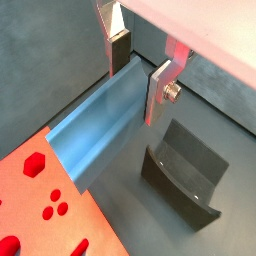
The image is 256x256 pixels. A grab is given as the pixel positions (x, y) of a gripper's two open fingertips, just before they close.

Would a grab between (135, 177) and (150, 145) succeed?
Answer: No

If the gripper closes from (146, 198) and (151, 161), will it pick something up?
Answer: No

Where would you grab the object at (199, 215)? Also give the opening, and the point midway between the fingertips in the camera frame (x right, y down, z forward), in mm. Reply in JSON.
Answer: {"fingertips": [[165, 207], [178, 179]], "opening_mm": 45, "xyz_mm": [79, 80, 259]}

